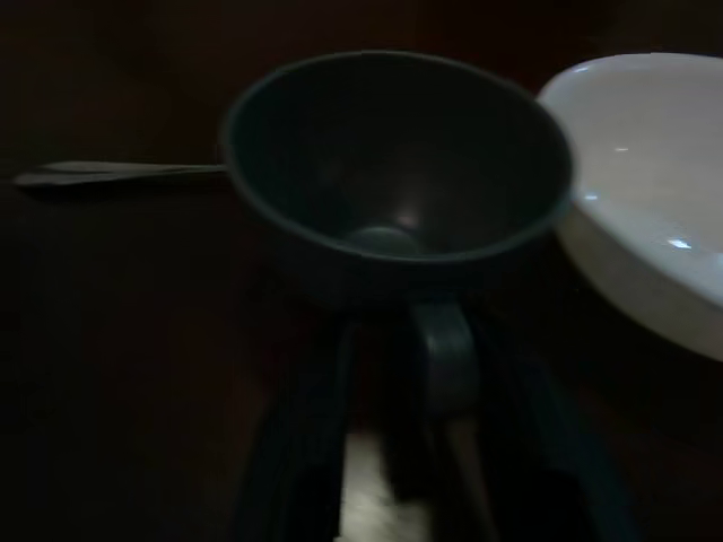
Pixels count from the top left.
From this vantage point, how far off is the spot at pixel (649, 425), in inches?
5.4 in.
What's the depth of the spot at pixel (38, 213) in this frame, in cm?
18.3 cm.
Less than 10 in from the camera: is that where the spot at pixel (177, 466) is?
Yes.
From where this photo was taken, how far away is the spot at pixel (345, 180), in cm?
15.9 cm.
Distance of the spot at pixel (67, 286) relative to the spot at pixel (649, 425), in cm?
19.2 cm.
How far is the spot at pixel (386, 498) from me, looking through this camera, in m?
0.115 m.
